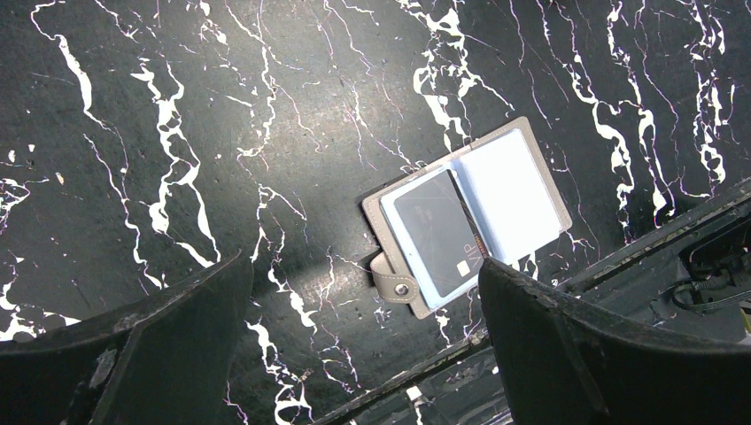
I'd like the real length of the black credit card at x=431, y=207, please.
It measures roughly 3.3 in.
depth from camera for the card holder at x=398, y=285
That's 11.1 in.
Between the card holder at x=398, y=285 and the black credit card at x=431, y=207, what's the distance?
Around 2.5 in.
